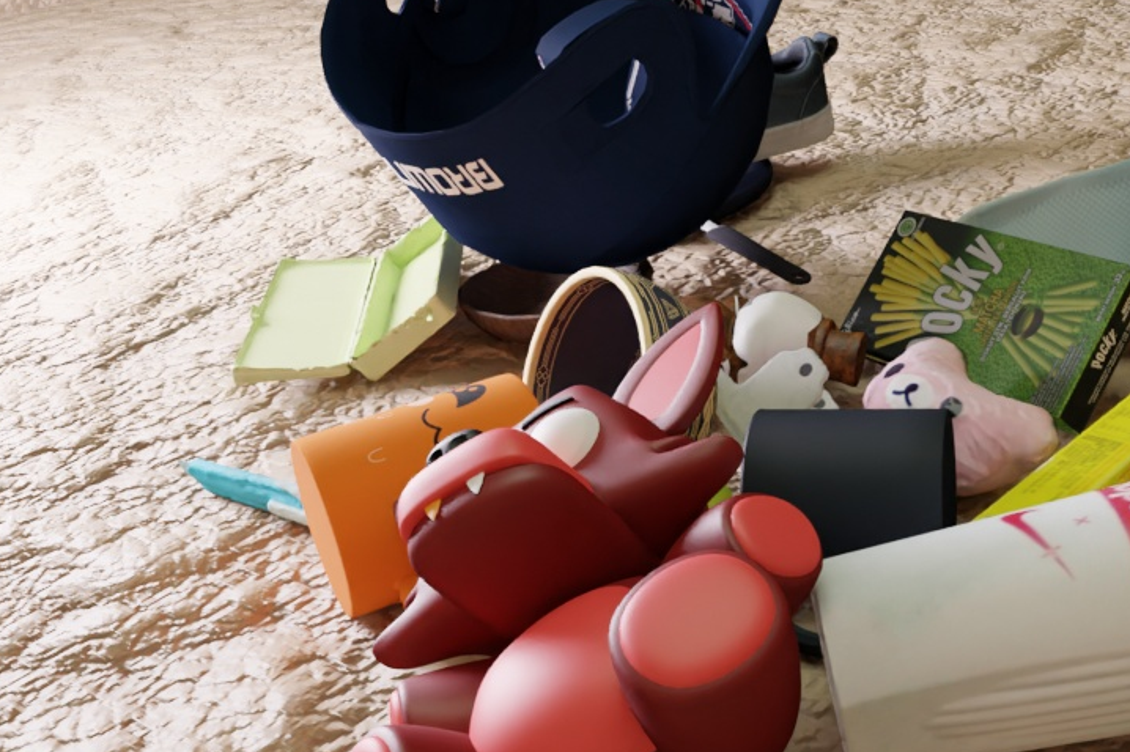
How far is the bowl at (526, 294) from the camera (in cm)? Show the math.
Edges: (463, 281), (647, 280)
Physical size parallel to the image plane ≈ 11.0 cm
Apparent size = sqrt((647 - 463)^2 + (281 - 280)^2) = 184 px
Focal length ≈ 1440 px
Depth = focal length * physical size / apparent size = 1440 * 11.0 / 184 = 86.1 cm
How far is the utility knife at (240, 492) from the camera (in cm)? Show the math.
Edges: (184, 466), (304, 509)
Physical size parallel to the image plane ≈ 6.1 cm
Apparent size = sqrt((304 - 184)^2 + (509 - 466)^2) = 127 px
Depth = focal length * physical size / apparent size = 1440 * 6.1 / 127 = 69.2 cm
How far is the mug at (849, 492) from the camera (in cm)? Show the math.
Edges: (740, 482), (955, 482)
Physical size parallel to the image plane ≈ 8.4 cm
Apparent size = 955 - 740 = 215 px
Depth = focal length * physical size / apparent size = 1440 * 8.4 / 215 = 56.3 cm
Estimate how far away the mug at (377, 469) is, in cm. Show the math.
Edges: (295, 479), (537, 404)
Physical size parallel to the image plane ≈ 10.6 cm
Apparent size = sqrt((537 - 295)^2 + (479 - 404)^2) = 253 px
Depth = focal length * physical size / apparent size = 1440 * 10.6 / 253 = 60.3 cm
